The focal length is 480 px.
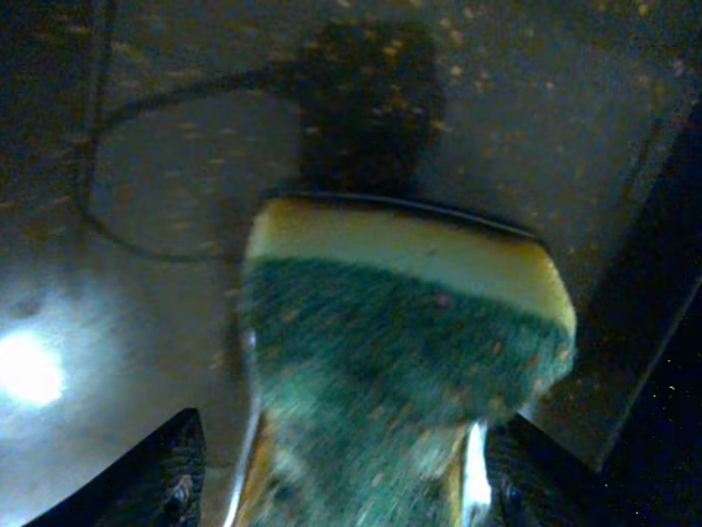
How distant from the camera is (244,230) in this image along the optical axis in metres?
0.103

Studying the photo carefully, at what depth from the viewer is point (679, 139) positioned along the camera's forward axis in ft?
0.315

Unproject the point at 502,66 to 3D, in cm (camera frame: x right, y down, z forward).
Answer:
(2.9, -3.8, 9.2)

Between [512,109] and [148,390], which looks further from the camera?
[148,390]

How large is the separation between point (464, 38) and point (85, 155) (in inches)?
3.14

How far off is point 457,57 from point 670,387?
0.094 meters

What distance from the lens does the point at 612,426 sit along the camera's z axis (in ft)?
0.391

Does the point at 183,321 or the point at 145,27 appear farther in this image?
the point at 183,321

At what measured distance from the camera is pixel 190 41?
91mm

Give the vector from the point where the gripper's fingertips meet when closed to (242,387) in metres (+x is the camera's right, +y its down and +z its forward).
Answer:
(-0.025, -0.004, 0.021)

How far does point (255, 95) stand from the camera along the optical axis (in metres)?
0.094

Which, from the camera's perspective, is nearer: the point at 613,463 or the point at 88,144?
the point at 88,144

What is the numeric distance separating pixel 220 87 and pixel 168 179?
22mm

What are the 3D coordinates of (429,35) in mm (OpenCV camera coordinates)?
(15, -43, 90)

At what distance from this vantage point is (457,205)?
101 millimetres

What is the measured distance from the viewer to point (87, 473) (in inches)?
4.93

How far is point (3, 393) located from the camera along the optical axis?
0.117 metres

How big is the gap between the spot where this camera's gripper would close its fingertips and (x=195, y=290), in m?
0.045

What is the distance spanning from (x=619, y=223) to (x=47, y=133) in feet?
0.399

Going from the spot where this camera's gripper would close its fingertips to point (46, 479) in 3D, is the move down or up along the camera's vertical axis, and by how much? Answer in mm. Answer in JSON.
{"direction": "down", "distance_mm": 24}

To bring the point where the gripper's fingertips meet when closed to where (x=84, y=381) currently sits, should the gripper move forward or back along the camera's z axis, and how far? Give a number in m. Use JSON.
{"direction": "forward", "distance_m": 0.020}

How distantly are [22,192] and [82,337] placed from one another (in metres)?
0.035

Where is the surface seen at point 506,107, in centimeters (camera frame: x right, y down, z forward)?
(3.1, -3.1, 9.4)

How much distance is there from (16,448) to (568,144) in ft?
0.501

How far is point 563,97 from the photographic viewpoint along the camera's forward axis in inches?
3.69
